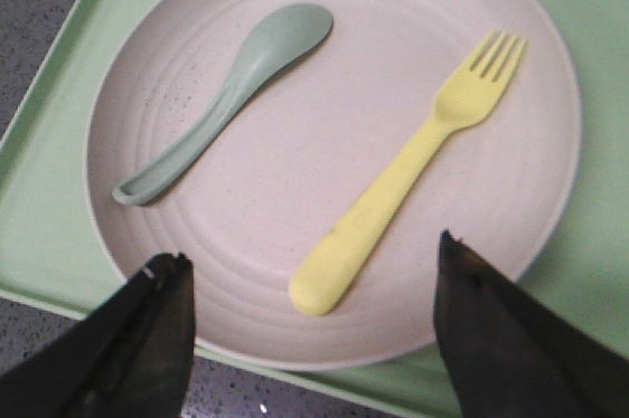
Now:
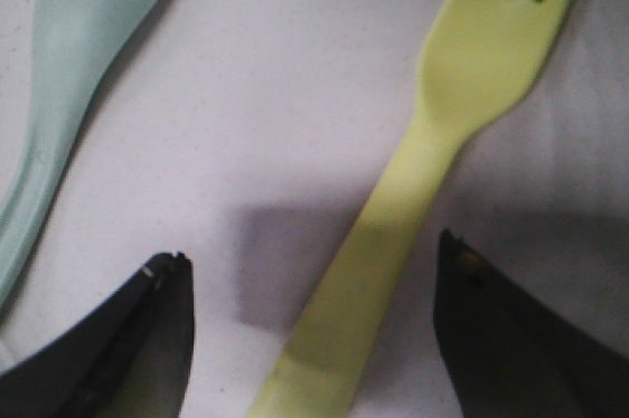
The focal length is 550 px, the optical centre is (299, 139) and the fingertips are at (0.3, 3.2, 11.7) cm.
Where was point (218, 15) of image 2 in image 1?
[334, 65]
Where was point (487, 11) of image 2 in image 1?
[469, 82]
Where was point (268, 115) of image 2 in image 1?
[350, 112]
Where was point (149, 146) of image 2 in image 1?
[280, 118]
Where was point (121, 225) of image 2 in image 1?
[252, 155]
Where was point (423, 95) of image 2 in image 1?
[434, 110]
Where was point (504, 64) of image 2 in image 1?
[475, 104]
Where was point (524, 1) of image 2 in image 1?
[487, 80]
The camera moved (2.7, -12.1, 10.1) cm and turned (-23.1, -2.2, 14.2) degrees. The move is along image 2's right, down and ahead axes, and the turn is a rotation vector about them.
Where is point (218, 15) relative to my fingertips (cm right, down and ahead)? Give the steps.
Same point in image 1: (334, 65)
Lens distortion: small
With the camera's turn undone = (334, 65) rotated by (23.1, 2.2, -14.2) degrees = (310, -197)
Shift in y = -197 - 15 = -212 px
Pixels from centre = -197 - 139 = -336 px
Depth = (focal length × move down - pixels from centre × move ahead) / shift = (550 × (-12.1) - (-336) × 10.1) / (-212) = (-6655 - (-3393.6)) / (-212) = -3261.4 / (-212) = 15.4 cm
Right of the camera = (x - centre x) × depth / focal length = (218 - 299) × 15.4 / 550 = -2.3 cm
Down from the camera = (y - centre y) × depth / focal length = (15 - 139) × 15.4 / 550 = -3.5 cm
From the fingertips = (right, down, depth) - fingertips = (-2.3, -3.5, 15.4) - (0.3, 3.2, 11.7) = (-2.6, -6.7, 3.7) cm
Between the fingers? no
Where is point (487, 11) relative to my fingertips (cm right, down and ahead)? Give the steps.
Same point in image 1: (469, 82)
Lens distortion: small
With the camera's turn undone = (469, 82) rotated by (23.1, 2.2, -14.2) degrees = (468, -220)
Shift in y = -220 - 11 = -231 px
Pixels from centre = -220 - 139 = -359 px
Depth = (focal length × move down - pixels from centre × move ahead) / shift = (550 × (-12.1) - (-359) × 10.1) / (-231) = (-6655 - (-3625.9)) / (-231) = -3029.1 / (-231) = 13.1 cm
Right of the camera = (x - centre x) × depth / focal length = (487 - 299) × 13.1 / 550 = 4.5 cm
Down from the camera = (y - centre y) × depth / focal length = (11 - 139) × 13.1 / 550 = -3.0 cm
From the fingertips = (right, down, depth) - fingertips = (4.5, -3.0, 13.1) - (0.3, 3.2, 11.7) = (4.2, -6.2, 1.4) cm
Between the fingers? no
